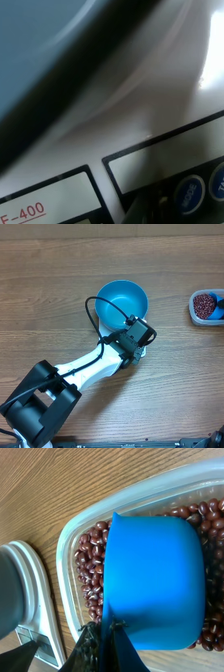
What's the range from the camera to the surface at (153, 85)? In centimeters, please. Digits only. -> 9.5
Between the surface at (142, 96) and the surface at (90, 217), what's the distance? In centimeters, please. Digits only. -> 5.1
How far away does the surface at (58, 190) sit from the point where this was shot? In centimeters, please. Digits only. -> 10.5
